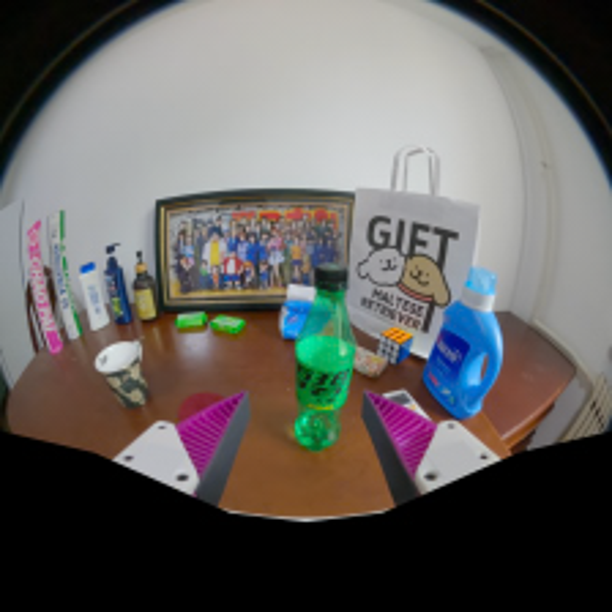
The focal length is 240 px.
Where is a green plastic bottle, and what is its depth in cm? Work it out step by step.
Pixel: (326, 345)
Edges: (296, 357), (353, 357)
Apparent span = 353 - 296 = 57 px
True span ~ 5.6 cm
Depth = focal length * true span / apparent span = 240 * 5.6 / 57 = 23.6 cm
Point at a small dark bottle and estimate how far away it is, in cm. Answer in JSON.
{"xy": [146, 296], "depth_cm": 56.4}
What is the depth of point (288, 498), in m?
0.215
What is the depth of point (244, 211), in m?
0.633
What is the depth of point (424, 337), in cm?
47.1
